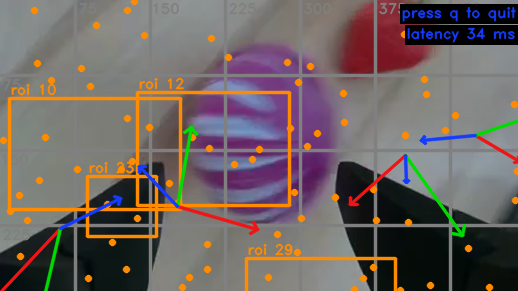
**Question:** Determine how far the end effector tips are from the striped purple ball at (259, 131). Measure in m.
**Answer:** Approx. 0.016 m

